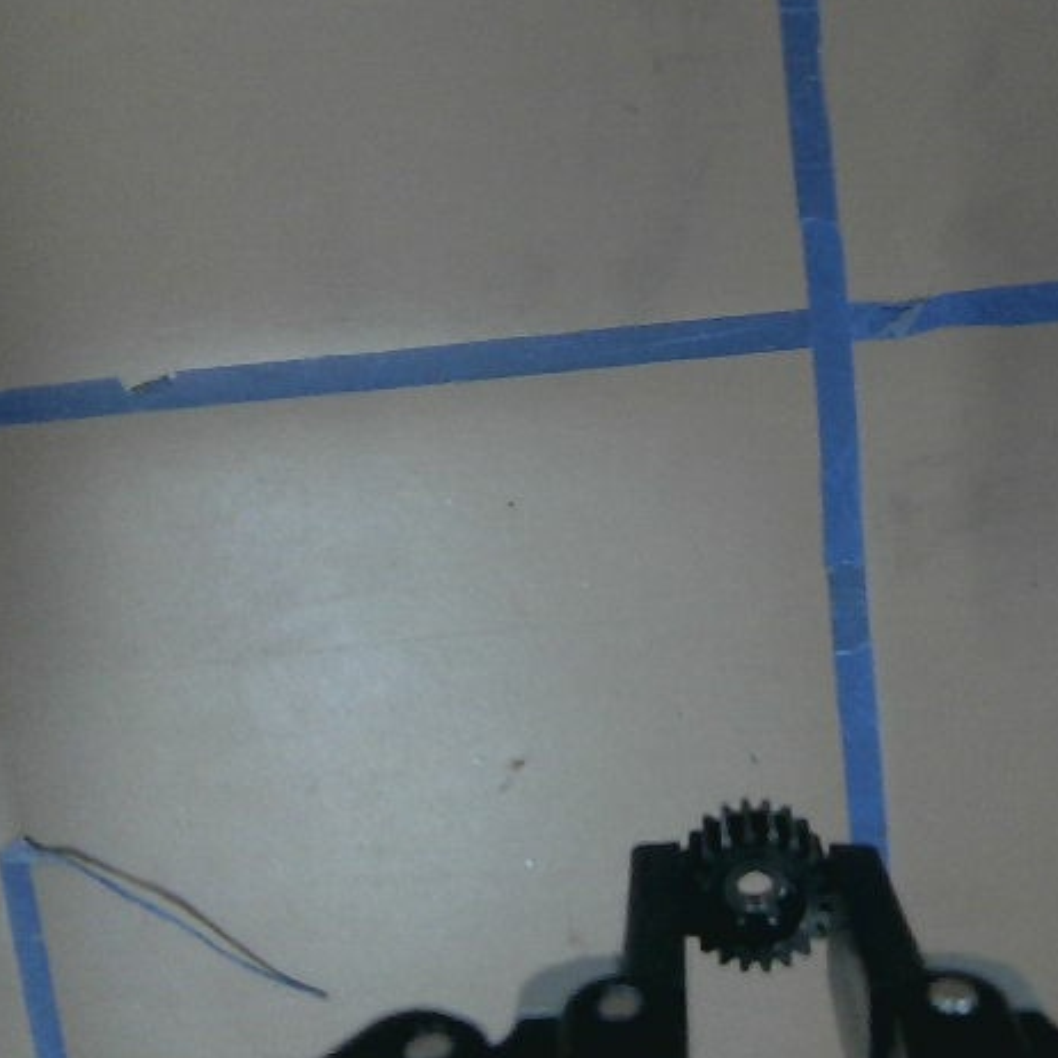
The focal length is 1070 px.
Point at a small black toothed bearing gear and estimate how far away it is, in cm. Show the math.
Location: (754, 859)
Endpoints: (753, 806), (768, 970)
Size in the image = √((768 − 753)² + (970 − 806)²) = 165 px
Physical size ≈ 2.2 cm
Distance from the camera = focal length × physical size ÷ size in the image = 1070 × 2.2 ÷ 165 = 14.3 cm
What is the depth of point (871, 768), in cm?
28.7
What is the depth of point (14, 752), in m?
0.306
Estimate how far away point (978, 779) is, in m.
0.285
